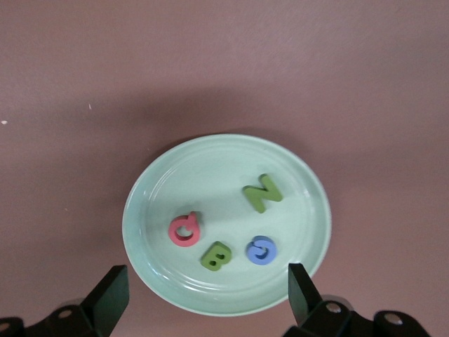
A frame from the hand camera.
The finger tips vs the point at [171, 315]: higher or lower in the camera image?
In the camera image, the finger tips appear higher than the point at [171, 315].
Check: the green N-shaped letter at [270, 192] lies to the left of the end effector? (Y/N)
N.
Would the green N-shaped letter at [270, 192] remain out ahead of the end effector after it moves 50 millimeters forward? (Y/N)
Y.
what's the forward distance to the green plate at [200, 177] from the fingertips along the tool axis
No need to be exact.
10 centimeters.
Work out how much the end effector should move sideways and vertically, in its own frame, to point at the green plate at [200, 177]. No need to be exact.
1 centimeter to the left, 4 centimeters up.
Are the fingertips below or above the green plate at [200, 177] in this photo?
In the photo, the fingertips are below the green plate at [200, 177].
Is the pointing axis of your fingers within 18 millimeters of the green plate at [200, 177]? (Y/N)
N.
